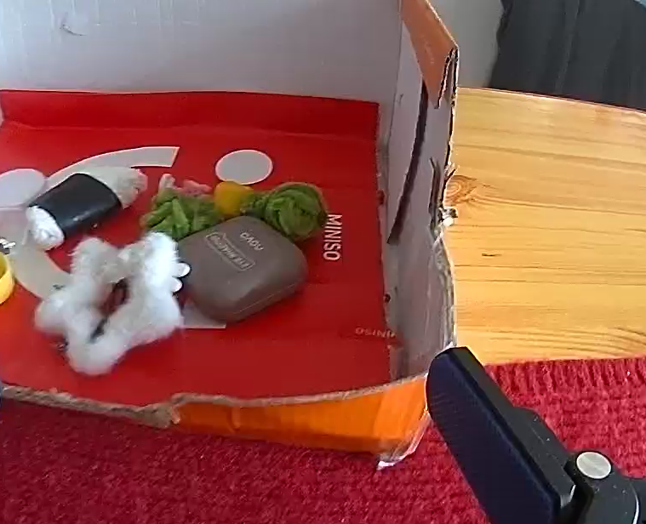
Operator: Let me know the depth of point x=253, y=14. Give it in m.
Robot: Measured from the camera, point x=253, y=14 is 0.273 m away.
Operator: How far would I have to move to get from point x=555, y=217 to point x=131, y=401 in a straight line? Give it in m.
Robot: The estimated distance from point x=131, y=401 to point x=555, y=217 is 0.256 m.
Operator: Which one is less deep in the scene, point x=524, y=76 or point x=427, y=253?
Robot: When point x=524, y=76 and point x=427, y=253 are compared by distance to the camera, the closer is point x=427, y=253.
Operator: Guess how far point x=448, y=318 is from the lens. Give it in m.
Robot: In camera coordinates, point x=448, y=318 has a depth of 0.156 m.
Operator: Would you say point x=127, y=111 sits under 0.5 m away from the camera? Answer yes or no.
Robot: yes
